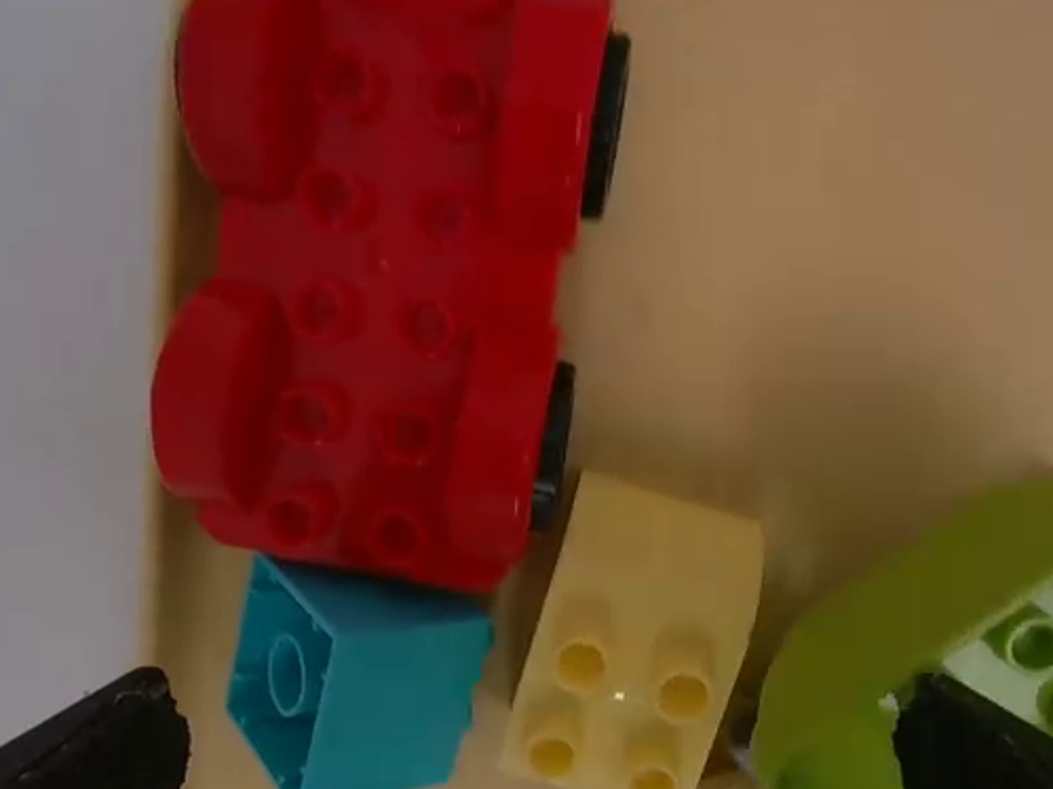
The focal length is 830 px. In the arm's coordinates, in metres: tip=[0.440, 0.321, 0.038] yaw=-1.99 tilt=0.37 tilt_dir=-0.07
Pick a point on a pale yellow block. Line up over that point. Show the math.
Pale yellow block: at (653, 595)
Where the gripper would land: (566, 611)
Gap right in the picture ≈ 0.013 m
Gap up in the picture ≈ 0.003 m
Picture right, in the arm's axes = (cos(yaw), sin(yaw)) = (cos(-1.99), sin(-1.99)) = (-0.407, -0.913)
Picture up, in the arm's axes = (-sin(yaw), cos(yaw)) = (0.913, -0.407)
Move = gap right × picture right + gap up × picture up = 0.013 × (-0.407, -0.913) + 0.003 × (0.913, -0.407) = (-0.003, -0.013) m
Goal = tip + move = (0.440, 0.321) + (-0.003, -0.013) = (0.437, 0.308) m
Length of the move = √((-0.003)² + (-0.013)²) = 0.013 m
Lined up to begin with (within 0.02 m)? 0.013 < 0.02, so yes
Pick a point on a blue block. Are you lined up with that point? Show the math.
Blue block: at (357, 669)
Where the gripper would land: (566, 611)
Gap right in the picture ≈ -0.031 m
Gap up in the picture ≈ -0.006 m
Picture right, in the arm's axes = (cos(yaw), sin(yaw)) = (cos(-1.99), sin(-1.99)) = (-0.407, -0.913)
Picture up, in the arm's axes = (-sin(yaw), cos(yaw)) = (0.913, -0.407)
Move = gap right × picture right + gap up × picture up = -0.031 × (-0.407, -0.913) + (-0.006) × (0.913, -0.407) = (0.007, 0.031) m
Goal = tip + move = (0.440, 0.321) + (0.007, 0.031) = (0.447, 0.352) m
Length of the move = √(0.007² + 0.031²) = 0.032 m
Lined up (within 0.02 m)? 0.032 ≥ 0.02, so no
